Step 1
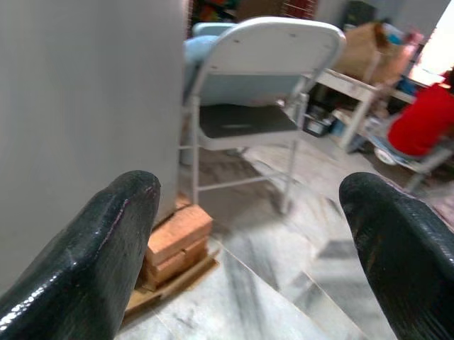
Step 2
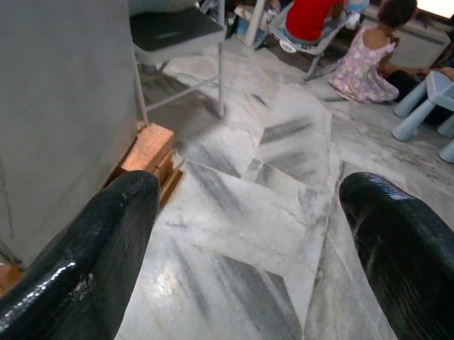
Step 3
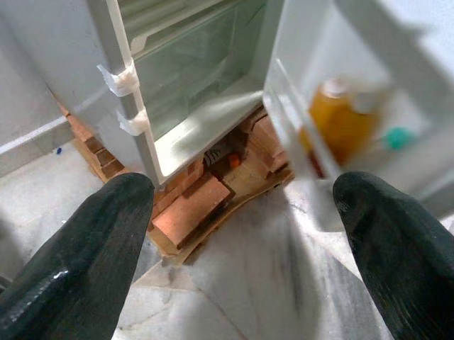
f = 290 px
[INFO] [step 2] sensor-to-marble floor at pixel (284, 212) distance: 42.0 inches
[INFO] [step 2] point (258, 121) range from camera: 54.2 inches
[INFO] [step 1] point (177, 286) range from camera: 34.3 inches
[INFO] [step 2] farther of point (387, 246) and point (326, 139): point (326, 139)
